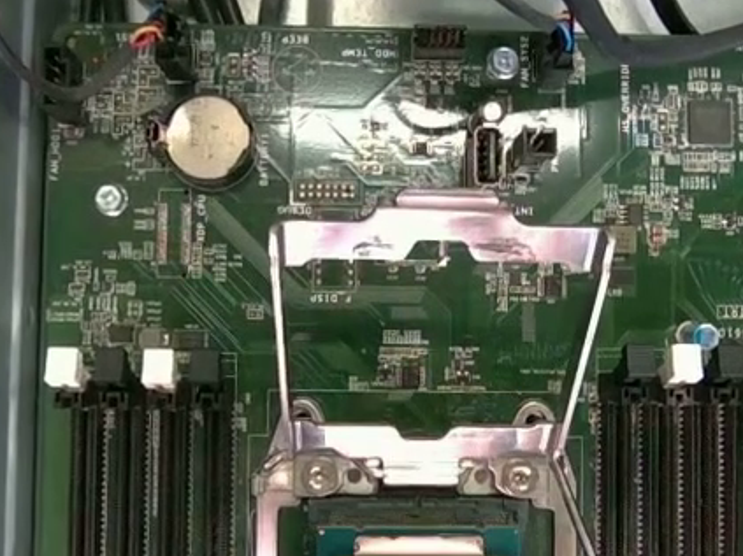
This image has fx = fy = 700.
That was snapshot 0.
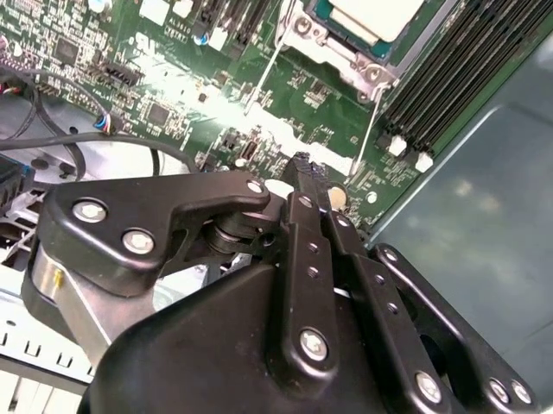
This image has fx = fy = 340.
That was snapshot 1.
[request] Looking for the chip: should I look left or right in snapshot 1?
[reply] Left.
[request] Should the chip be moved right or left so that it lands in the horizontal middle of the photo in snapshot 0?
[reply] Left.
